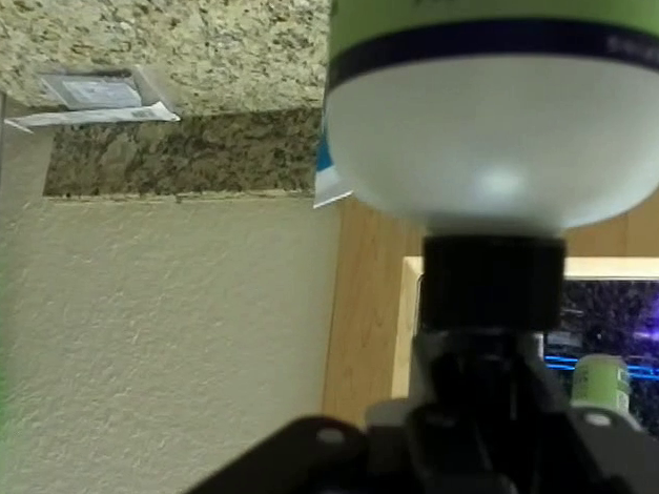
How much more depth does the surface at (12, 431) have than the surface at (468, 120), in m? Number only.
0.597
Range to the surface at (320, 261), in m? Number only.
0.649
From where this photo was taken, how far away is the surface at (88, 12), in m? Number only.
0.587
What's the depth to the surface at (148, 296), in m? Number only.
0.703
Let me know the depth of the surface at (338, 282). (in m) Number only.
0.622
How far does the surface at (207, 285) lie from the point of view of this shot, in m? Number only.
0.685
distance from the surface at (468, 120) to the surface at (207, 285), in m? Number only.
0.581
